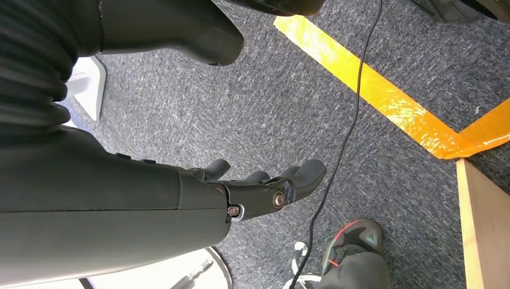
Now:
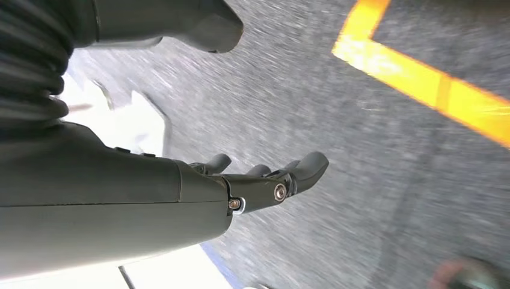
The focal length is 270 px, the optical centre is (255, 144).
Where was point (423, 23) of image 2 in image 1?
[344, 10]
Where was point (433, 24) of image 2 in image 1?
[352, 13]
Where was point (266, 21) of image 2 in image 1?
out of view
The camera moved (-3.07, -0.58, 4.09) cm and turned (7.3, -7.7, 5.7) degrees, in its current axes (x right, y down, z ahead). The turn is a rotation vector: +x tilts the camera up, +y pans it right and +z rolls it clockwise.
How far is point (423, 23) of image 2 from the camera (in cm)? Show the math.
Match in image 1: (344, 10)
Lens distortion: small
Corrected for the turn = (344, 10) rotated by (-7.3, 7.7, -5.7) degrees = (368, 35)
Disparity in x = 368 - 423 = -55 px
Pixels from centre = 368 - 255 = 113 px
Depth = (focal length * move right - pixels from centre * move ahead) / disparity = (270 * (-3.07) - 113 * 4.09) / (-55) = (-828.9 - 462.17) / (-55) = -1291.07 / (-55) = 23.5 cm
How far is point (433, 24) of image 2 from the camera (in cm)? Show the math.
Match in image 1: (352, 13)
Lens distortion: small
Corrected for the turn = (352, 13) rotated by (-7.3, 7.7, -5.7) degrees = (376, 37)
Disparity in x = 376 - 433 = -57 px
Pixels from centre = 376 - 255 = 121 px
Depth = (focal length * move right - pixels from centre * move ahead) / disparity = (270 * (-3.07) - 121 * 4.09) / (-57) = (-828.9 - 494.89) / (-57) = -1323.79 / (-57) = 23.2 cm
